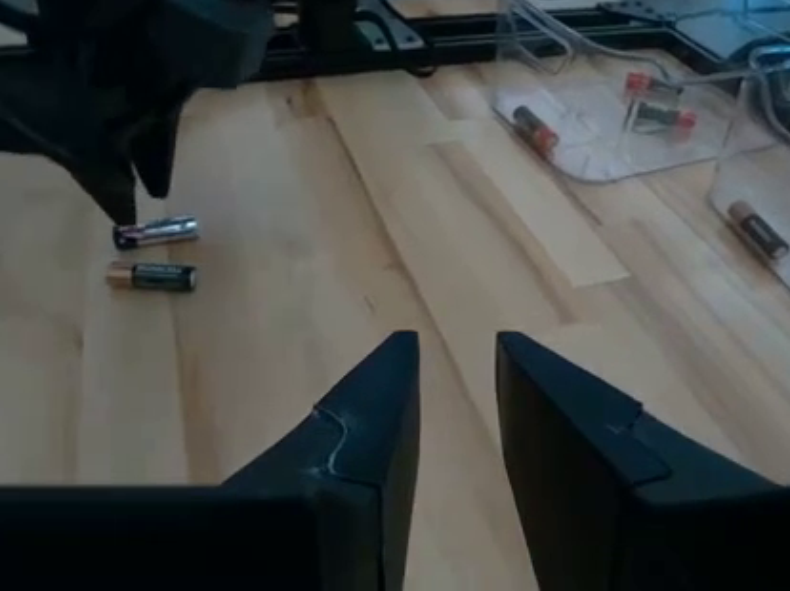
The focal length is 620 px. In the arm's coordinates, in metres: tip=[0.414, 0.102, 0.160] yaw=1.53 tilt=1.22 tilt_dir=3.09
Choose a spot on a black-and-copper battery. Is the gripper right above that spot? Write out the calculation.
Black-and-copper battery: at (170, 229)
Going straight down, the gripper lands: below the image
Gap right in the image ≈ -0.144 m
Gap up in the image ≈ 0.226 m
Image right, in the arm's axes = (cos(yaw), sin(yaw)) = (cos(1.53), sin(1.53)) = (0.041, 0.999)
Image up, in the arm's axes = (-sin(yaw), cos(yaw)) = (-0.999, 0.041)
Move = gap right × image right + gap up × image up = -0.144 × (0.041, 0.999) + 0.226 × (-0.999, 0.041) = (-0.232, -0.135) m
Goal = tip + move = (0.414, 0.102) + (-0.232, -0.135) = (0.182, -0.033) m
Length of the move = √((-0.232)² + (-0.135)²) = 0.268 m
Lined up (within 0.02 m)? 0.268 ≥ 0.02, so no
